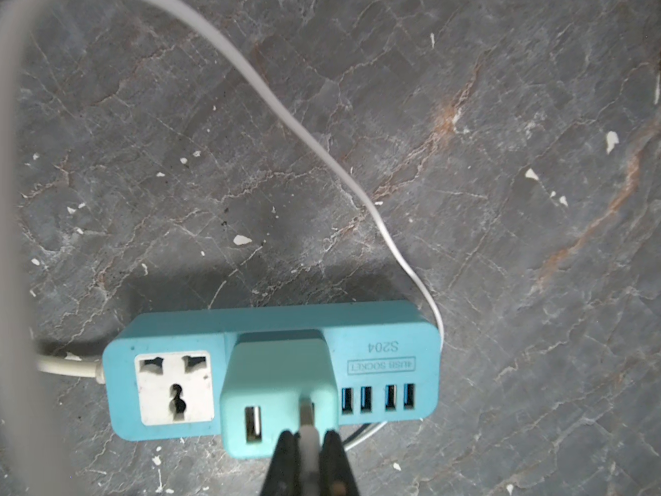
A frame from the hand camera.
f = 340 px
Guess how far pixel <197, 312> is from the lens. 17.3 cm.
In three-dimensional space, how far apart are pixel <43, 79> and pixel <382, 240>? 18.1 cm.
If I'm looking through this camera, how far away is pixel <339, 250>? 18.4 cm.
